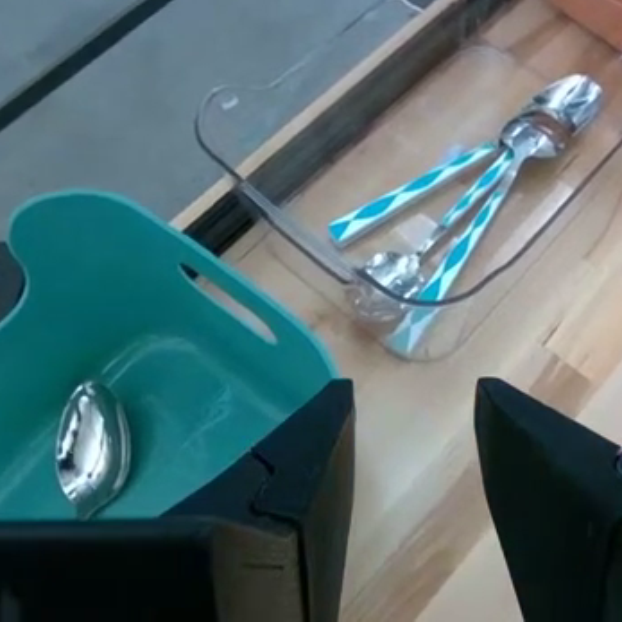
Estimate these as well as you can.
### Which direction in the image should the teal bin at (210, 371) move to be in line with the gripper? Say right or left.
right

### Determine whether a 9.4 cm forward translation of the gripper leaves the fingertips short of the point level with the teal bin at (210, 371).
yes

